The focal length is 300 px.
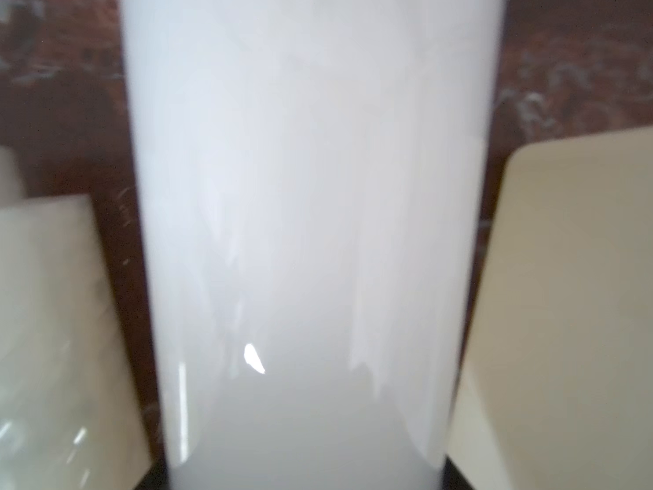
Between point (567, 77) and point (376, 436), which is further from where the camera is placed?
point (567, 77)

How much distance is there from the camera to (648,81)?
114 mm

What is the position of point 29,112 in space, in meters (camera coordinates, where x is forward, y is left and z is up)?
(0.090, 0.099, 0.041)

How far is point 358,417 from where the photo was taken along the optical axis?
56 mm

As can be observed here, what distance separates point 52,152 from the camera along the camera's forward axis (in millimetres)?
94

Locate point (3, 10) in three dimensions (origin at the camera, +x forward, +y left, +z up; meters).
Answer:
(0.084, 0.101, 0.068)

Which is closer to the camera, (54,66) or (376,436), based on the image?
(376,436)

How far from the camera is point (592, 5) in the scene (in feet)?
0.350

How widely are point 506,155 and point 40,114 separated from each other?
0.531ft

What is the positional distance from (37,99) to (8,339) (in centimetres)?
7.5

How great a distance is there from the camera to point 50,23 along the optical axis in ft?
0.283

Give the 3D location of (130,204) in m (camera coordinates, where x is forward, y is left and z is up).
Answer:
(0.101, 0.071, 0.013)

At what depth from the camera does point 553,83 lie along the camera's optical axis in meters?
0.110

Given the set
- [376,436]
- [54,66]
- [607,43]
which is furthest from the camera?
[607,43]

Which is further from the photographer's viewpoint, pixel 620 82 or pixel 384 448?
pixel 620 82

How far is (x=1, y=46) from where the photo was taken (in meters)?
0.086

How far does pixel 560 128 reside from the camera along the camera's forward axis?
11.4cm

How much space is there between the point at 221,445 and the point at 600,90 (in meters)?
0.155

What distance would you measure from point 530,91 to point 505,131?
0.014 meters

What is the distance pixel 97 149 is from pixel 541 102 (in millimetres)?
155

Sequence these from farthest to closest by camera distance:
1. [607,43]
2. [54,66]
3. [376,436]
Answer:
[607,43] → [54,66] → [376,436]

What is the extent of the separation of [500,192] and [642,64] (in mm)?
60

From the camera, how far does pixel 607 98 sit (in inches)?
4.49
